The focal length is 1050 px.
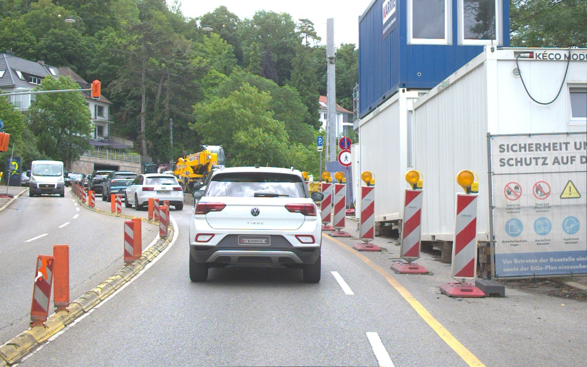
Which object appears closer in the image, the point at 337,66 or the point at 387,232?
the point at 387,232

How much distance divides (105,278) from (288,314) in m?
4.47

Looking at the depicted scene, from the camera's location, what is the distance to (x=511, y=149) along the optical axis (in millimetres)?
12896

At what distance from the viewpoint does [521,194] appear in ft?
42.5

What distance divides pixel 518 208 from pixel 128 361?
245 inches

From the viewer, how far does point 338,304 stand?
12.1 m

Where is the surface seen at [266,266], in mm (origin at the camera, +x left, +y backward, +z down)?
(317, -13145, 1086)

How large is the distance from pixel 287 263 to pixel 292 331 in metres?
3.17

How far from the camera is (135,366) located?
8.24 meters

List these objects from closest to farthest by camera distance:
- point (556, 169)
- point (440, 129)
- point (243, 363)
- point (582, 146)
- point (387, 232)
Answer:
point (243, 363) → point (582, 146) → point (556, 169) → point (440, 129) → point (387, 232)

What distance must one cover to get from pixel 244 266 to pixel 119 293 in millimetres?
1589

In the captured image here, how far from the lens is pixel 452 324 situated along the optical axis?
10.6 meters

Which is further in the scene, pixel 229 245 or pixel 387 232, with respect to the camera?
pixel 387 232

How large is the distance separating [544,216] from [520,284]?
1.90 m

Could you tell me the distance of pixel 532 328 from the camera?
10.5 metres

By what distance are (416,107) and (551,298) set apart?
10033 millimetres

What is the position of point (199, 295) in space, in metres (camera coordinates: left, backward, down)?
(1.11, -12.73, 1.39)

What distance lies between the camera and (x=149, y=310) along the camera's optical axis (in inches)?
448

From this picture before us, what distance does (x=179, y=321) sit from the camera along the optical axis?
34.8 feet

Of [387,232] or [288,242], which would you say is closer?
[288,242]

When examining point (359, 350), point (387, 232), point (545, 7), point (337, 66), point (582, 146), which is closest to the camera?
point (359, 350)

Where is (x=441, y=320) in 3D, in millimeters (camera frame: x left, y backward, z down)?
(-1559, -10918, 1460)

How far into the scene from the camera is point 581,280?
43.0 ft
